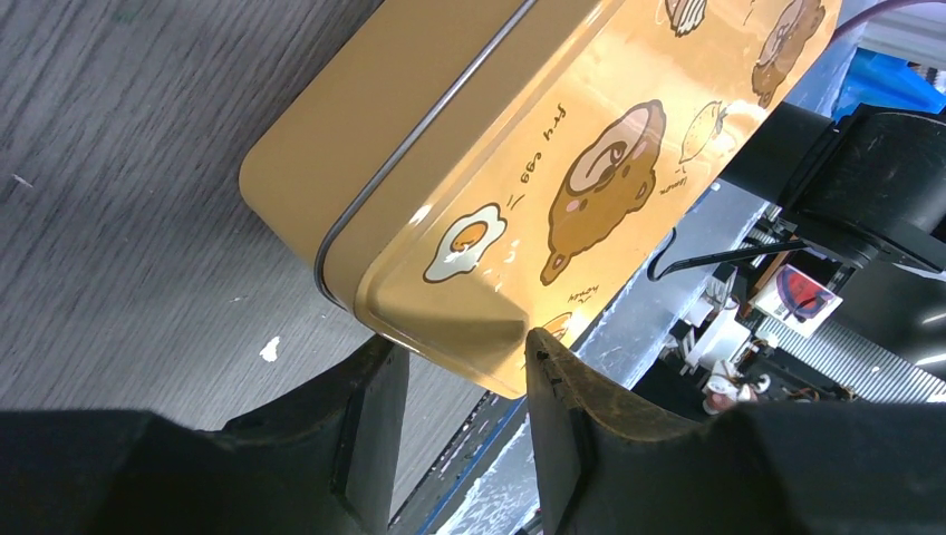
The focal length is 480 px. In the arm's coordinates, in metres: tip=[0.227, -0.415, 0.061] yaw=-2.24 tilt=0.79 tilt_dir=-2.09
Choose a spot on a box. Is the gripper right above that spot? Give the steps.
Box: at (481, 167)
Spot straight below the gripper: (464, 328)
Offset right in the image ≈ -0.007 m (as if seen from straight overhead; perspective puts the point's pixel right of the landing spot)
Offset up in the image ≈ 0.065 m
Image right, in the arm's axes = (cos(yaw), sin(yaw)) = (cos(-2.24), sin(-2.24)) = (-0.620, -0.784)
Image up, in the arm's axes = (-sin(yaw), cos(yaw)) = (0.784, -0.620)
Move = offset right · image right + offset up · image up = -0.007 · (-0.620, -0.784) + 0.065 · (0.784, -0.620) = (0.055, -0.035) m
New position = tip + move = (0.227, -0.415) + (0.055, -0.035) = (0.282, -0.450) m
Distance to move = √(0.055² + (-0.035)²) = 0.065 m
Lined up (within 0.02 m)? 0.065 ≥ 0.02, so no
